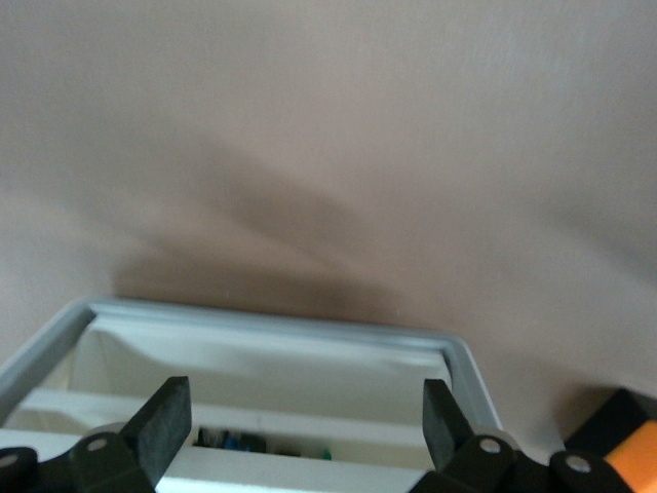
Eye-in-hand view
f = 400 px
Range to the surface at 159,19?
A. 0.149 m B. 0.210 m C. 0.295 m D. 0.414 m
B
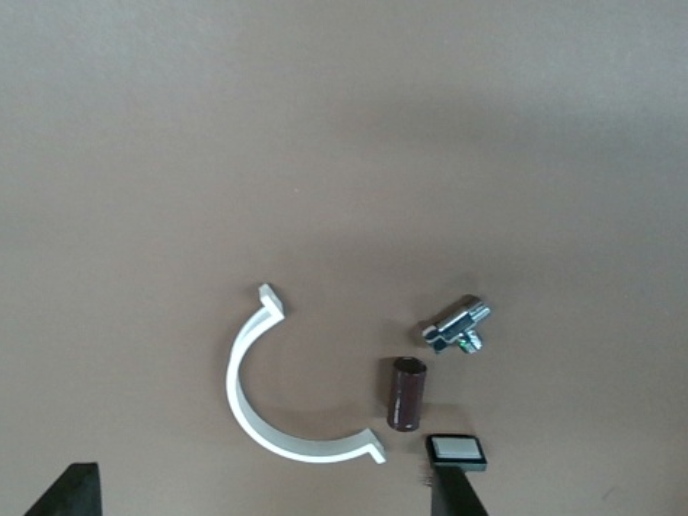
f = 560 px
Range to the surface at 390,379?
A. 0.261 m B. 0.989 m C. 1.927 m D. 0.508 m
D
